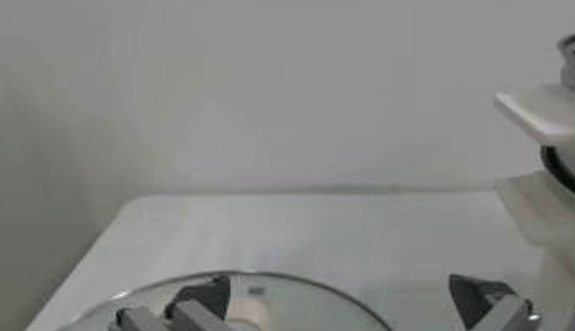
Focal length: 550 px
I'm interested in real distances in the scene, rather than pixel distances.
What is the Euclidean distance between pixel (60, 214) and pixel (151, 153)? About 15.0 cm
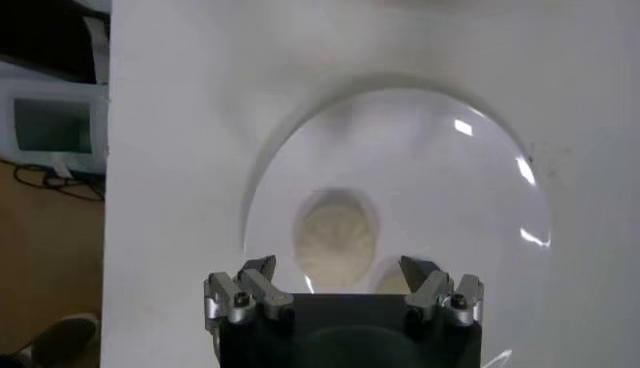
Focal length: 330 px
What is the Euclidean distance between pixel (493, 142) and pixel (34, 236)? About 125.0 cm
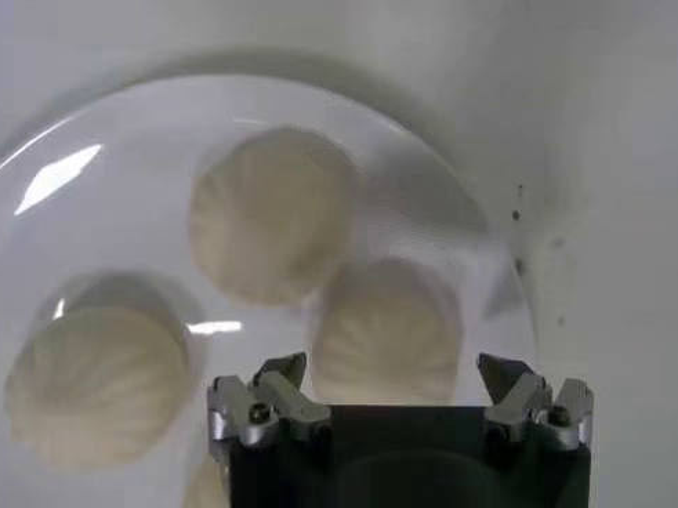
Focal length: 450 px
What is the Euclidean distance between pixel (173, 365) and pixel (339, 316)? About 9.0 cm
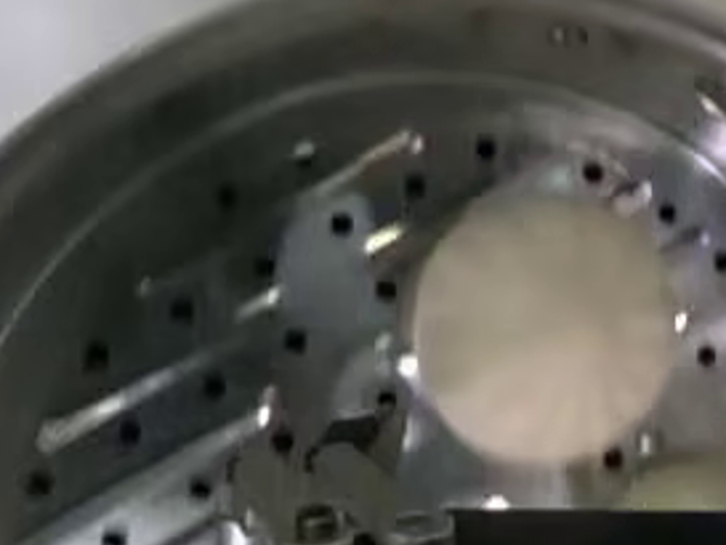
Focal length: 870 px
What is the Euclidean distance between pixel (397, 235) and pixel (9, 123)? About 21.9 cm
